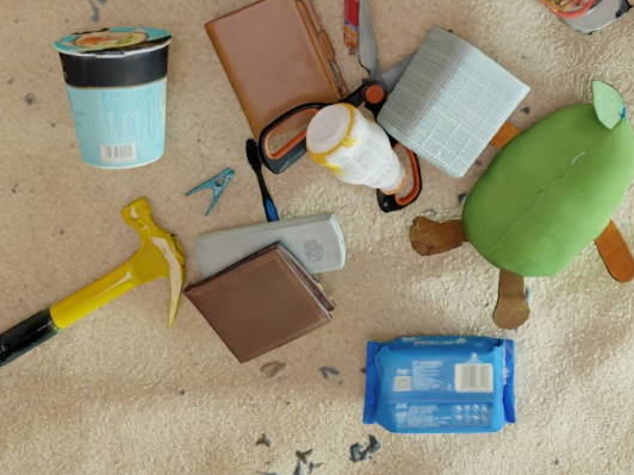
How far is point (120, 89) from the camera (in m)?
0.995
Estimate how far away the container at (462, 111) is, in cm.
103.6
